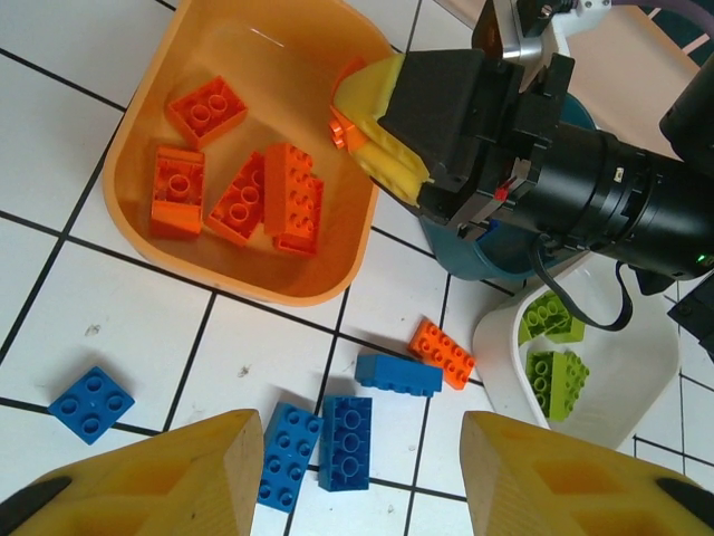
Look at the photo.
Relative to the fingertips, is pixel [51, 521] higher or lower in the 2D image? Lower.
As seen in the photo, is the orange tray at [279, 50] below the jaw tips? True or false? False.
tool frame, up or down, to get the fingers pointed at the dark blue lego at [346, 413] Down.
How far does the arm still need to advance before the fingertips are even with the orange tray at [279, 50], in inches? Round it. 14 inches.
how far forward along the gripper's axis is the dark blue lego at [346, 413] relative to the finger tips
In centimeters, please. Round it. 17 centimeters.
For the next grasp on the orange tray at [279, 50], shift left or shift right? Left.
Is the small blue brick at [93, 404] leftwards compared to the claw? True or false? True.
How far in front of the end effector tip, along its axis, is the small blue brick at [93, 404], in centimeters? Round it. 12 centimeters.
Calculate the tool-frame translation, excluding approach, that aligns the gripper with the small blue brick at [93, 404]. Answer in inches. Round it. 6 inches left, then 4 inches down.
